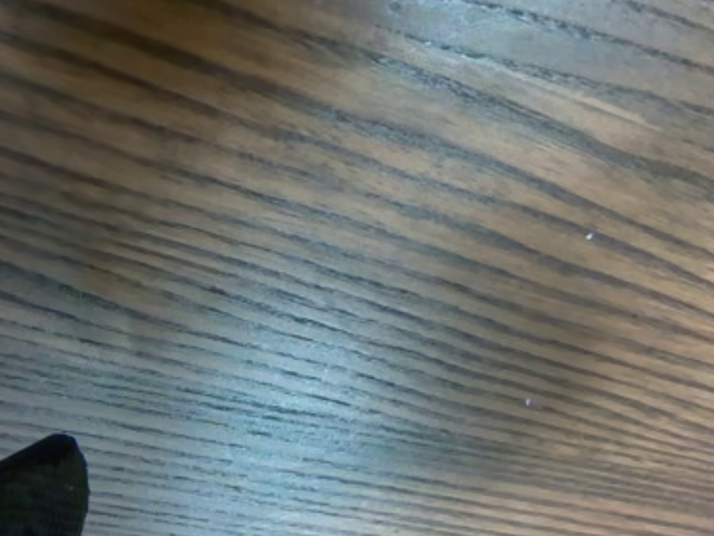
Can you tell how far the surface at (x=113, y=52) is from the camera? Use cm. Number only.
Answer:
9.4
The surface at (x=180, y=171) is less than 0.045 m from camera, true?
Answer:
no
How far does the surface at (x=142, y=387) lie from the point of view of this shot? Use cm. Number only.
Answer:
12.0
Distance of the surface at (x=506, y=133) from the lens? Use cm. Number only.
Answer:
10.4
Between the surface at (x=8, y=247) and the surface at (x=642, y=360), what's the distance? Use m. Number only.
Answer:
0.121
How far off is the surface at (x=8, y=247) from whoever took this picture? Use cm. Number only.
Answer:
10.6
